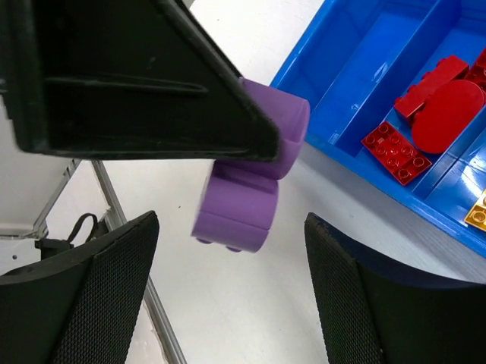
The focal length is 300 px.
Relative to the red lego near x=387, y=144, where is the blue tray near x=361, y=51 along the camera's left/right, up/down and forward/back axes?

left 2 mm, up 118 mm and forward 57 mm

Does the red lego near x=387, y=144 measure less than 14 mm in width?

no

